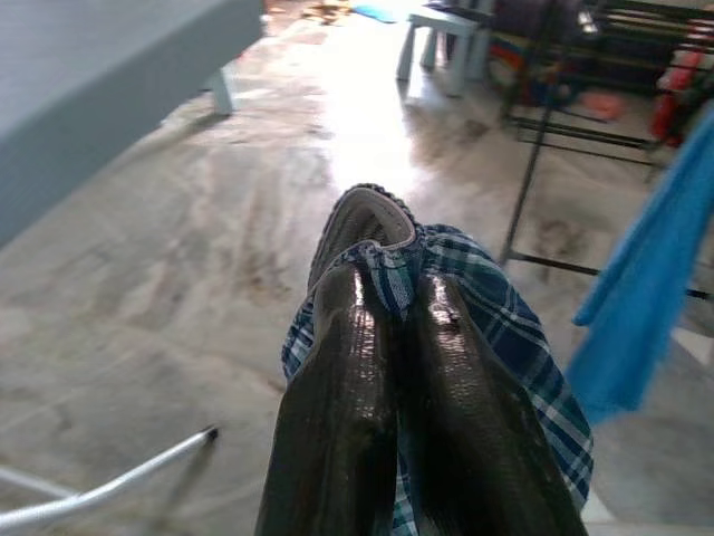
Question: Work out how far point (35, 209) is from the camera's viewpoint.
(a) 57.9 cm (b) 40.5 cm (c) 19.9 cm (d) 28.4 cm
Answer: (c)

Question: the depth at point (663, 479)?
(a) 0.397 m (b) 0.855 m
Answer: (b)

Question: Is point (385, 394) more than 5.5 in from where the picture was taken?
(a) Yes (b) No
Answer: (b)

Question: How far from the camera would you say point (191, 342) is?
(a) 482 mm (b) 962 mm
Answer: (b)

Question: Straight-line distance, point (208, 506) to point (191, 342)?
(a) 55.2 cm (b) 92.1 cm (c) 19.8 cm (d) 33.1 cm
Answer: (d)

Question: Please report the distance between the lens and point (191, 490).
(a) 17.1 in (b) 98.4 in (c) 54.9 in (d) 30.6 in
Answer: (d)

